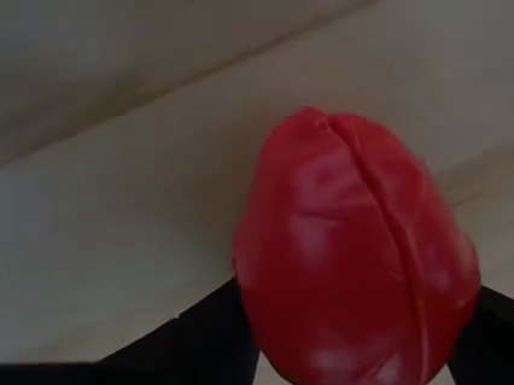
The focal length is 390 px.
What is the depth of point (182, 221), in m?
0.10
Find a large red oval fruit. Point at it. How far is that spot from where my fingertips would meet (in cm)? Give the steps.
Where the fingertips would meet: pixel (347, 289), depth ~ 11.0 cm
Large red oval fruit: pixel (355, 263), depth ~ 7.2 cm
Ahead = object depth - fingertip depth = 7.2 - 11.0 = -3.8 cm
Right of the fingertips ~ -0.2 cm
Down from the fingertips ~ -1.1 cm
Total distance = sqrt(ahead**2 + right**2 + down**2) = sqrt((-3.8)**2 + (-0.2)**2 + (-1.1)**2) = 4.0 cm
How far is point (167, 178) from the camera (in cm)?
9.0
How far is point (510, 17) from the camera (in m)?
0.09
